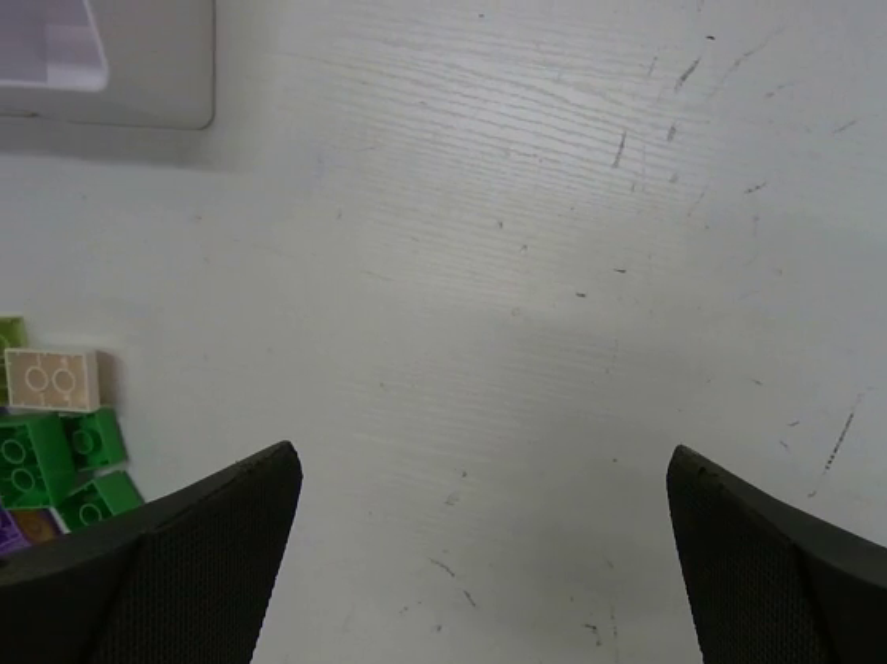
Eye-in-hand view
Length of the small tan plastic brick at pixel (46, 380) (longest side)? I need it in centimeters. 4.8 centimeters
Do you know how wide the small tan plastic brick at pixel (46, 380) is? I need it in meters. 0.031 meters
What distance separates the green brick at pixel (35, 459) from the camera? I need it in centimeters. 32.5 centimeters
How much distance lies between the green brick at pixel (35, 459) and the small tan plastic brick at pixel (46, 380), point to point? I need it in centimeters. 4.2 centimeters
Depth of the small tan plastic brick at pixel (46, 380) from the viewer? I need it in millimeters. 326 millimeters
